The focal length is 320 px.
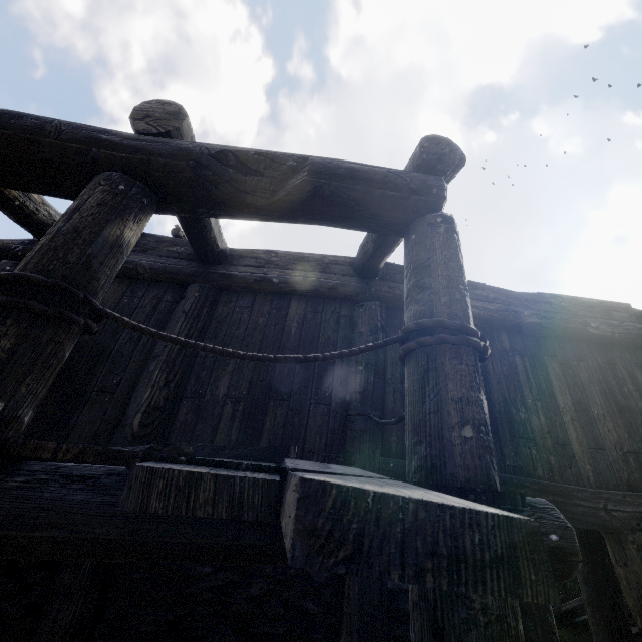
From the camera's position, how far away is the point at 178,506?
104cm

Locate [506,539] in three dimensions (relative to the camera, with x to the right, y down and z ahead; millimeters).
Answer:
(361, 426, 627)

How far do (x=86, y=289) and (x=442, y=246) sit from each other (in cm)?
217

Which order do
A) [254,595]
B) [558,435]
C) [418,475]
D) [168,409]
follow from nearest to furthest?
[418,475], [254,595], [168,409], [558,435]

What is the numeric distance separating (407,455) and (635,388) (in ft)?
16.3

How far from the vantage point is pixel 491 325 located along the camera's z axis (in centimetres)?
477

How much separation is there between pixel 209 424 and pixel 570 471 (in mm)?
4255

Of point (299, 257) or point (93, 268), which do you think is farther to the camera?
point (299, 257)

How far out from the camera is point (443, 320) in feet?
5.89

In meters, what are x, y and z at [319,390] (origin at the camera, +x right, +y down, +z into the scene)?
(-0.02, 0.84, 3.86)

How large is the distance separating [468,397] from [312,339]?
2681mm

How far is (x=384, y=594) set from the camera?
299cm

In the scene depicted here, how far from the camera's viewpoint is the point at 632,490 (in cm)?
383

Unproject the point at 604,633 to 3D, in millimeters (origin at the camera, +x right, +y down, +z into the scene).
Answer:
(4635, 5111, 5250)

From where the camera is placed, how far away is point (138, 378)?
366cm

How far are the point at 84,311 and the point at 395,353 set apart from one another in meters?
3.43

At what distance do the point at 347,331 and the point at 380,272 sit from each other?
1385 mm

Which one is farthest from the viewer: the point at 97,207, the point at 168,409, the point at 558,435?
the point at 558,435

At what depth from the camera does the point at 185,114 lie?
8.37 feet

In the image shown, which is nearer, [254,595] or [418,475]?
[418,475]

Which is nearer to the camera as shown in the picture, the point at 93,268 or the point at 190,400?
the point at 93,268

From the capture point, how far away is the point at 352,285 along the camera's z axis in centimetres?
457

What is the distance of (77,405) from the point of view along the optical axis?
3459mm
